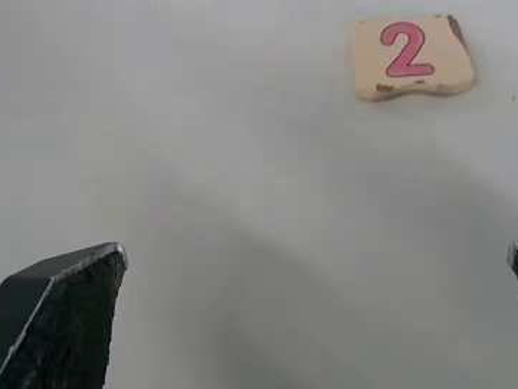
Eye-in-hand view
the number tile seen at (402, 56) distance to camera - 16.6 centimetres.
the number tile seen at (402, 56) physical width - 3.3 centimetres.
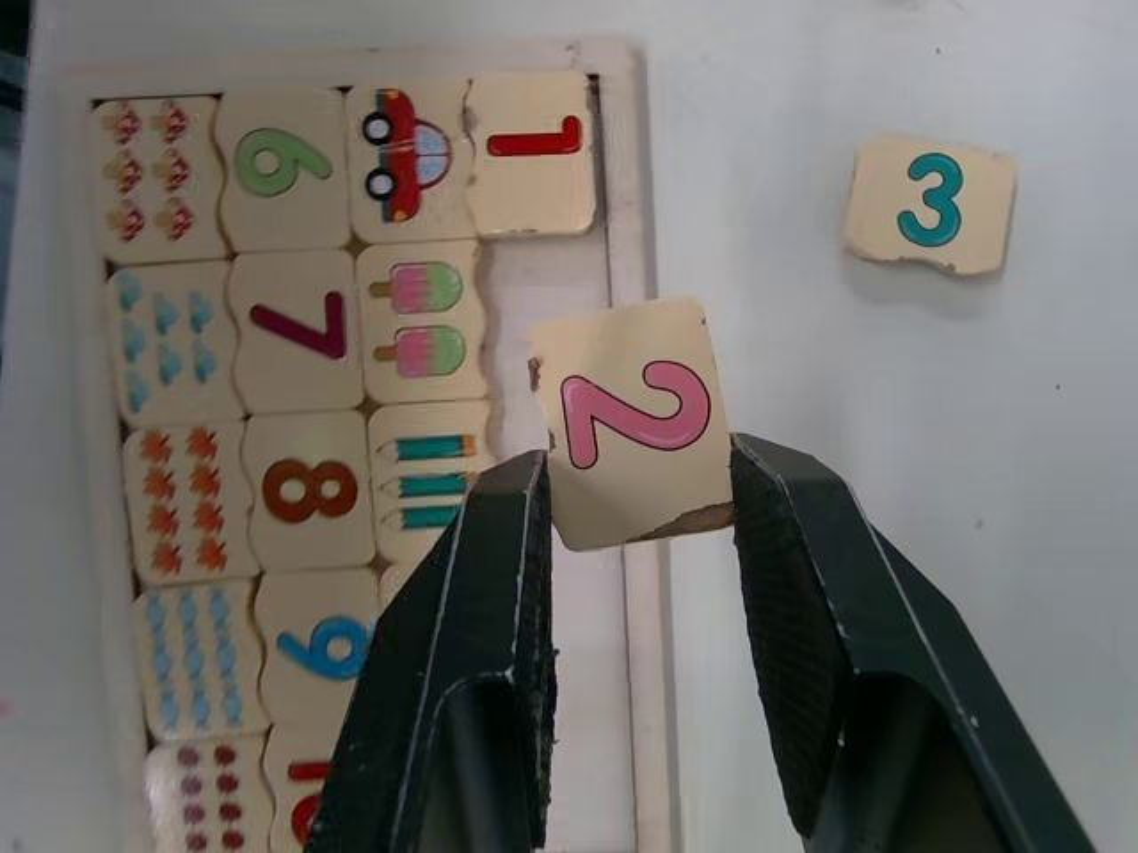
the puzzle board seen at (322, 244) distance to camera - 15.6 centimetres.
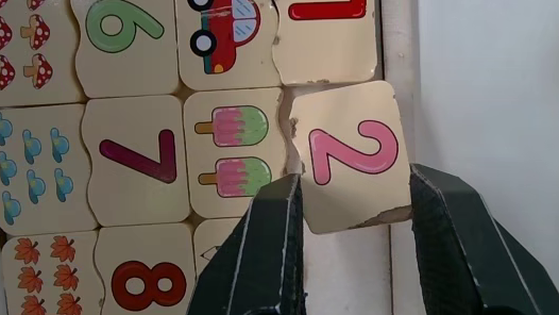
the puzzle board seen at (141, 154) distance to camera - 11.8 centimetres.
